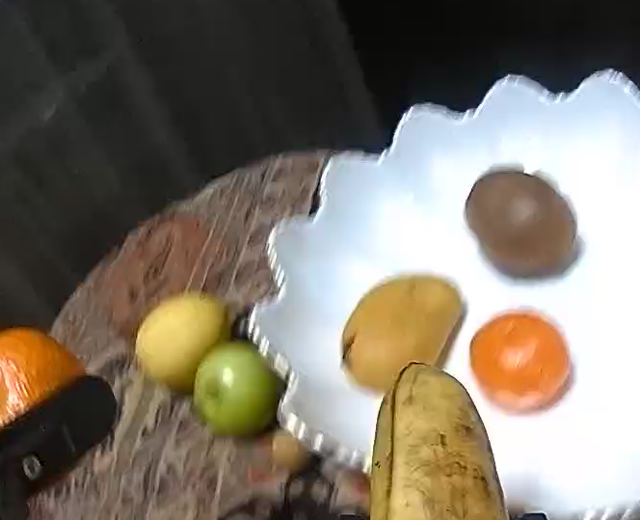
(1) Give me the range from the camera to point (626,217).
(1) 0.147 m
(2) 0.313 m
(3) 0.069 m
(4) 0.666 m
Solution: 2
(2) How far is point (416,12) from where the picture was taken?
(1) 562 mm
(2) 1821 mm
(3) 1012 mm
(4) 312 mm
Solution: 1
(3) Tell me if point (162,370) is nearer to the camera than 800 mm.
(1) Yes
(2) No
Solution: 1
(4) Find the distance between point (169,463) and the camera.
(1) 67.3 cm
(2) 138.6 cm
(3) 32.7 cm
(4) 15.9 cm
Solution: 3
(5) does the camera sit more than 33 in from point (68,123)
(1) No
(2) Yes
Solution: 1
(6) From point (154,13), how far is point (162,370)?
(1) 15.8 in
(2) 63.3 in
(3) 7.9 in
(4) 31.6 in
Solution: 1
